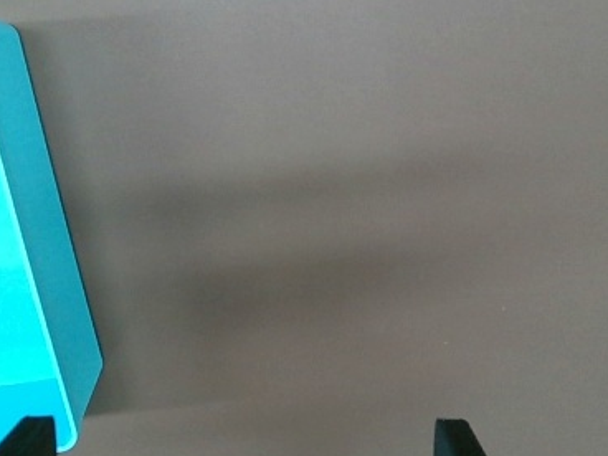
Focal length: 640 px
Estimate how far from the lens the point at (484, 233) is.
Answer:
53.5 cm
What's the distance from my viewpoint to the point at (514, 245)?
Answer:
53.9 cm
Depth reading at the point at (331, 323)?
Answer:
55.5 cm
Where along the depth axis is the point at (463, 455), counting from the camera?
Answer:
13.4 cm
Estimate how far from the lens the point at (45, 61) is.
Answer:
48.5 cm
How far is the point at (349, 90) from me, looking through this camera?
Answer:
49.8 cm
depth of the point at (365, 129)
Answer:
50.8 cm
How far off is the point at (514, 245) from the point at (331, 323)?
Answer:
16.7 cm
